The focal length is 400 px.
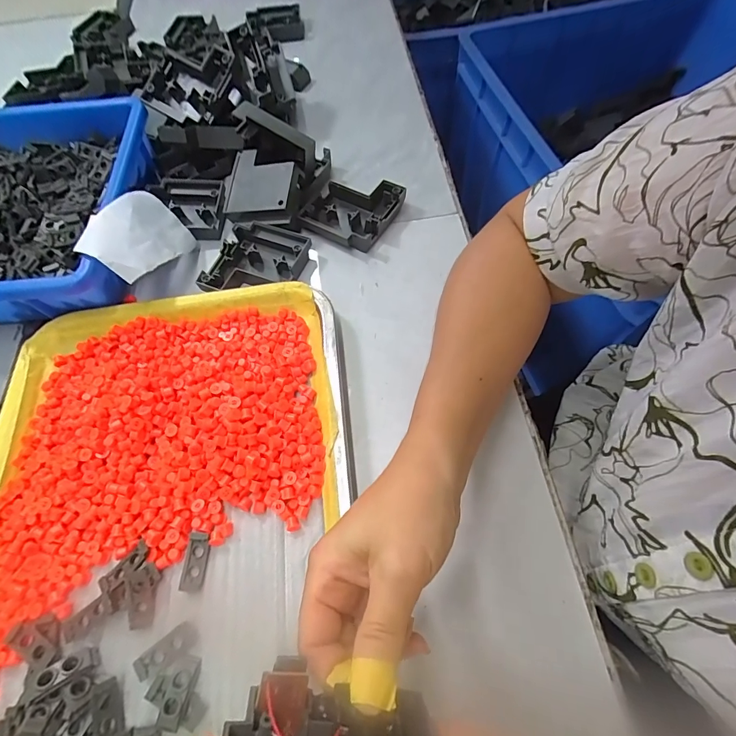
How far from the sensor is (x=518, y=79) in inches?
27.04

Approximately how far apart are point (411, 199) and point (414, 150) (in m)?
0.078

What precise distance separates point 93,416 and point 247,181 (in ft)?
0.851

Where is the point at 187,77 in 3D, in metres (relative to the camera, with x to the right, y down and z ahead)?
(-0.193, -0.311, 0.432)

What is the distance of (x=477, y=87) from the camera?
2.165ft

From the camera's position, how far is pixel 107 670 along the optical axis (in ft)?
0.796

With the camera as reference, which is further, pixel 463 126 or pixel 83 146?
pixel 463 126

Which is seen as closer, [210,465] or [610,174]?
[610,174]

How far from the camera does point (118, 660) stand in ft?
0.803

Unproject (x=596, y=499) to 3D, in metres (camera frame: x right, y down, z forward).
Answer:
(0.153, 0.088, 0.270)

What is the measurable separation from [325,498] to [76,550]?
169 mm

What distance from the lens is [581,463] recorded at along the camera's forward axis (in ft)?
1.174

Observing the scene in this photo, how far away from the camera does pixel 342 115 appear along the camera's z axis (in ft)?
1.686

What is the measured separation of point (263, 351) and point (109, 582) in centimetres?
18.6

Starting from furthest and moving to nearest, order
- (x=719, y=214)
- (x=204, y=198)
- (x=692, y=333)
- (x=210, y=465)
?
1. (x=204, y=198)
2. (x=210, y=465)
3. (x=692, y=333)
4. (x=719, y=214)

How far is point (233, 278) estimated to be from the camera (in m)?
0.368

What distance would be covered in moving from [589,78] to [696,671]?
904 millimetres

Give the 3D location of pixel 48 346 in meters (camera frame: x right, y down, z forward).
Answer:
(-0.272, -0.018, 0.343)

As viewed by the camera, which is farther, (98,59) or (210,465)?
(98,59)

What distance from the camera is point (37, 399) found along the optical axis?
32.2cm

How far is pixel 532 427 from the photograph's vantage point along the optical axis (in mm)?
309

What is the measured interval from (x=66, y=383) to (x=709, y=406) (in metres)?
0.431

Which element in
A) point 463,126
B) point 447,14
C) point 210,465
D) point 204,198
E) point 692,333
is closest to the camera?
point 692,333
